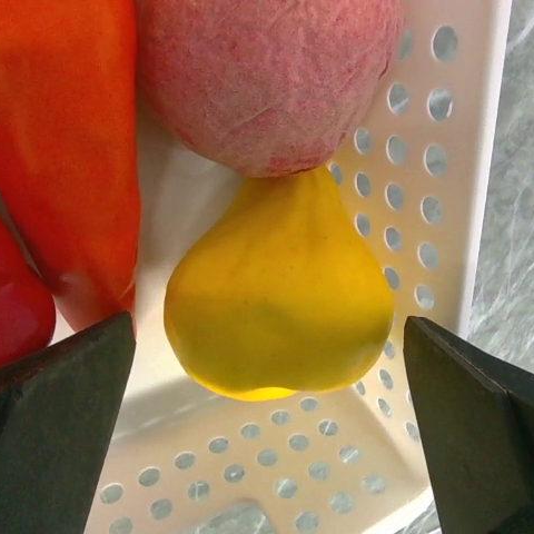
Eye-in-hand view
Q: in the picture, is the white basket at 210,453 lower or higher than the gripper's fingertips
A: lower
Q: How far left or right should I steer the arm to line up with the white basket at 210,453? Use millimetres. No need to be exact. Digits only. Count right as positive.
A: -25
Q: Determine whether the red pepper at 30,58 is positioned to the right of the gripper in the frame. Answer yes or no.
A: no
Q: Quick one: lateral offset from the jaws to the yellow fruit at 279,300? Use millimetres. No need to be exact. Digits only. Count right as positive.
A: 4
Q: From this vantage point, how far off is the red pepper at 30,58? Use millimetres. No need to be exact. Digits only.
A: 90
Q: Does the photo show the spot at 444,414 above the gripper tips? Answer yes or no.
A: no
